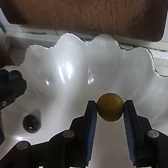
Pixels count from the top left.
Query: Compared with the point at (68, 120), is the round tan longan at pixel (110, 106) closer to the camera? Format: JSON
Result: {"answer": true}
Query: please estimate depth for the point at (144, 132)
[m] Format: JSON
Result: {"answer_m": 0.076}
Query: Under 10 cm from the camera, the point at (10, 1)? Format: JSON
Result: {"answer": false}
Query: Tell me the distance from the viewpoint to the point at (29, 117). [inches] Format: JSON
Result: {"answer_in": 8.8}
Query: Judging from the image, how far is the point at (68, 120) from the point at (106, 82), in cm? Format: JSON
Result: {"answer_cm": 8.3}
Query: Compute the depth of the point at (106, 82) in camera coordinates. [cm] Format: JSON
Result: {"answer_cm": 23.7}
